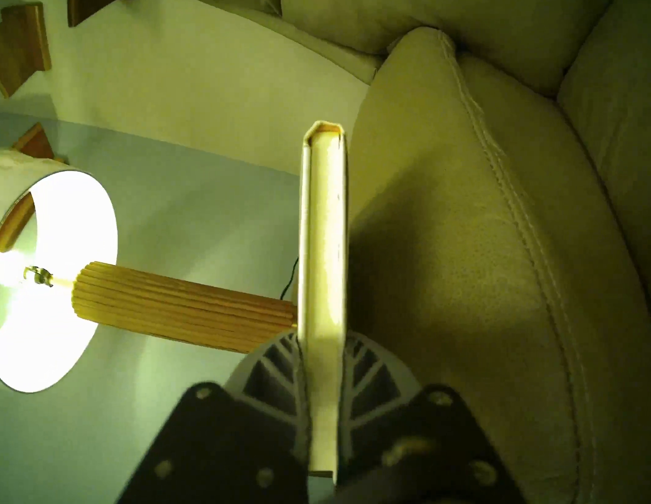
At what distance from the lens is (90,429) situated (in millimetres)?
660

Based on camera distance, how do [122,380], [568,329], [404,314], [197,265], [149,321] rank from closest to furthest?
1. [568,329]
2. [404,314]
3. [149,321]
4. [122,380]
5. [197,265]

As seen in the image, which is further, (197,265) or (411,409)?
(197,265)

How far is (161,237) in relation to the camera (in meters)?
1.01

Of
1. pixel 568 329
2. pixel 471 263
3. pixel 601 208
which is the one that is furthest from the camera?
pixel 601 208

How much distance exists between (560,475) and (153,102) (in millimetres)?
1420

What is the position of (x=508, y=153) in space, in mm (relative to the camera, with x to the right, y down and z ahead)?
(125, -67, 193)

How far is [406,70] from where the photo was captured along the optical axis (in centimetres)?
26.7

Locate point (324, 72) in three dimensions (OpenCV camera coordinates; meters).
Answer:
(-0.001, -0.591, 0.944)

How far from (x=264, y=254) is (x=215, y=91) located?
2.045ft

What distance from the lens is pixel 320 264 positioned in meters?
0.12

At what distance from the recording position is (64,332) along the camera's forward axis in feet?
2.09

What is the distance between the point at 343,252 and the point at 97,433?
95.1 centimetres

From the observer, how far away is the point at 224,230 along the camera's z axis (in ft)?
3.63

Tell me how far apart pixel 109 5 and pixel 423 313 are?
1.27m

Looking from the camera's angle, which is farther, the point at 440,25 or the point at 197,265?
the point at 197,265

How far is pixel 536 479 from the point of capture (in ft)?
0.27

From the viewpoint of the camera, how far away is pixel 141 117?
114.4cm

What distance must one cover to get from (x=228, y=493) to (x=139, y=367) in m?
0.94

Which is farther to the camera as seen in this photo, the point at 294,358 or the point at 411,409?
the point at 294,358

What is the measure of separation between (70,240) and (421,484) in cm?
93.6

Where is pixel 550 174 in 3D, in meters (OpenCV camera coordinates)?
(0.161, -0.055, 0.196)

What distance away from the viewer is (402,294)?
16.2 centimetres
